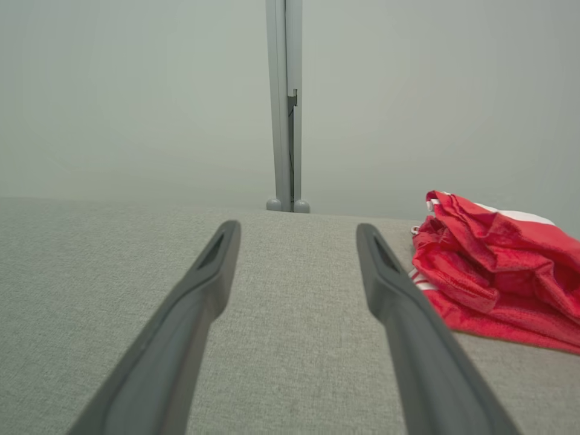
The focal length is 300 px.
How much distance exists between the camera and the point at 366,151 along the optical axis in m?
0.65

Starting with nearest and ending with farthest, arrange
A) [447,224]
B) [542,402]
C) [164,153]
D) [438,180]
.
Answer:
[542,402] < [447,224] < [438,180] < [164,153]

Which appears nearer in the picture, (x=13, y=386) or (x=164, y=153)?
(x=13, y=386)

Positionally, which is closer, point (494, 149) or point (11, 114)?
point (494, 149)

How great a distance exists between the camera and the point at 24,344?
237 mm

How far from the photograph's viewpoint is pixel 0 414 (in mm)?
192

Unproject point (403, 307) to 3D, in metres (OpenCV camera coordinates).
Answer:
(0.028, 0.022, 0.072)

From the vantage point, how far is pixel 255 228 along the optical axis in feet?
1.31

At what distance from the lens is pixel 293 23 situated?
562 millimetres

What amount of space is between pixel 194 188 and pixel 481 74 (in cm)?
68.8

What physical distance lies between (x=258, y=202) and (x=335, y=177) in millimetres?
209

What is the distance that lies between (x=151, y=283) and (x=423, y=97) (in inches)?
22.58

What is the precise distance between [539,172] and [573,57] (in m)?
0.22

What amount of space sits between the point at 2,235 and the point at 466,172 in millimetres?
809

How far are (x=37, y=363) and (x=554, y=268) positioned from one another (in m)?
0.41

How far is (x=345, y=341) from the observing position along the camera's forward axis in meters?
0.23

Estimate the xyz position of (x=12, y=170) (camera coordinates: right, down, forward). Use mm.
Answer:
(-839, -144, 898)

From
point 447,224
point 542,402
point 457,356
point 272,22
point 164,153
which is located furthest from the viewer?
point 164,153

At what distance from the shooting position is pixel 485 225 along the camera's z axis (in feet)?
0.82

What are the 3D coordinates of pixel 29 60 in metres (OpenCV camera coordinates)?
(-0.630, -0.381, 0.707)

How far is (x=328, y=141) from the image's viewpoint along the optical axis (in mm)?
658

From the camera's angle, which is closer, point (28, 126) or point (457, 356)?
point (457, 356)

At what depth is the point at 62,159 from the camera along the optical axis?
2.744 feet
